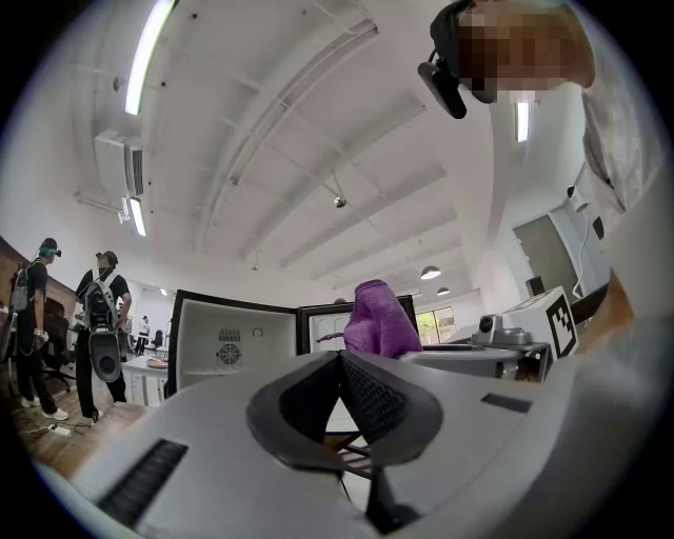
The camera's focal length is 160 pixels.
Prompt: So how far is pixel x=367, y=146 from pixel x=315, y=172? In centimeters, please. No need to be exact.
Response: 97

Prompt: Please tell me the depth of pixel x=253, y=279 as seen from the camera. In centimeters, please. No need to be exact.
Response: 448

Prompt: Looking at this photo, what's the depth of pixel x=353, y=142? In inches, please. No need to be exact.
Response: 84

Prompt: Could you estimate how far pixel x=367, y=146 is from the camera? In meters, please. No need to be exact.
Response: 2.15

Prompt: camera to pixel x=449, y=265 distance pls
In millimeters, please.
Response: 5074

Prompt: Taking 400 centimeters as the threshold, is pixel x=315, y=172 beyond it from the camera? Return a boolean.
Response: false

